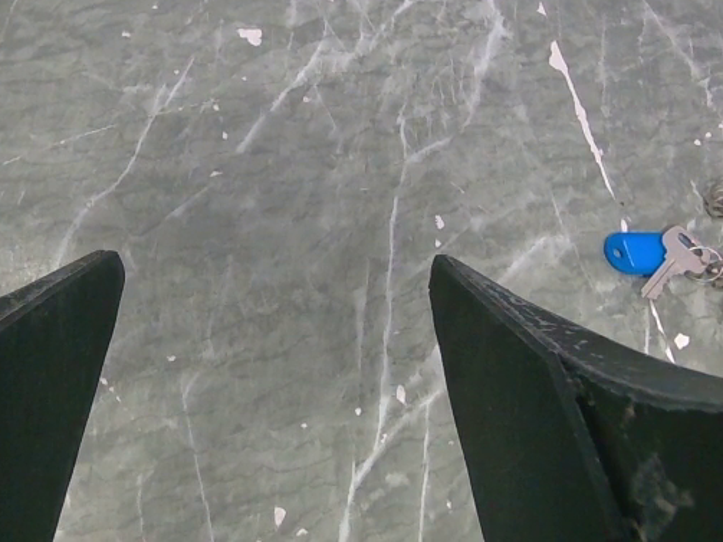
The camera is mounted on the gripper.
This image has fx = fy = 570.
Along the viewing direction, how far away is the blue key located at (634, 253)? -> 27.7 centimetres
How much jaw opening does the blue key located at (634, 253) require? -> 2.0 centimetres
